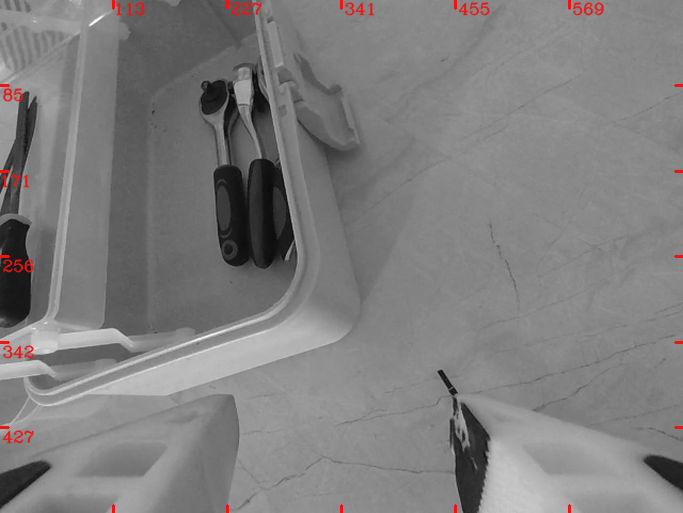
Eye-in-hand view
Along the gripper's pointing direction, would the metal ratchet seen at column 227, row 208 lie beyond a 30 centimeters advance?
nope

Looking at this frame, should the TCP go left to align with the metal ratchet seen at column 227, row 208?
yep

